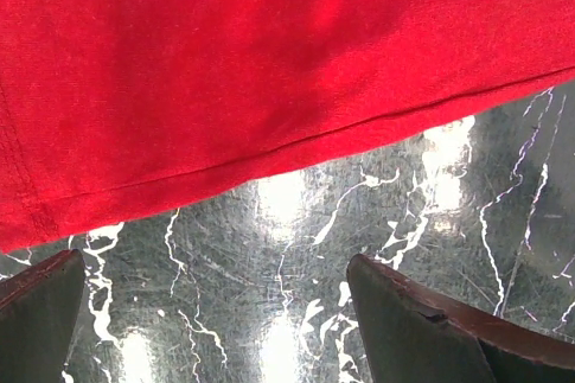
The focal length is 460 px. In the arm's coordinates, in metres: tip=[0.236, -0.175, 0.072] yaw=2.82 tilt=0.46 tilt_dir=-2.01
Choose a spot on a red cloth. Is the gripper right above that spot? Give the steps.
Red cloth: pixel (121, 69)
Spot straight below the gripper: (211, 203)
Error right in the picture ~ -0.035 m
Error up in the picture ~ 0.055 m
Picture right, in the arm's axes = (cos(yaw), sin(yaw)) = (cos(2.82), sin(2.82)) = (-0.949, 0.316)
Picture up, in the arm's axes = (-sin(yaw), cos(yaw)) = (-0.316, -0.949)
Move = error right * picture right + error up * picture up = -0.035 * (-0.949, 0.316) + 0.055 * (-0.316, -0.949) = (0.016, -0.063) m
Target = tip + move = (0.236, -0.175) + (0.016, -0.063) = (0.252, -0.238) m
Distance to move = sqrt(0.016**2 + (-0.063)**2) = 0.065 m
Lined up (within 0.02 m)? 0.065 >= 0.02, so no
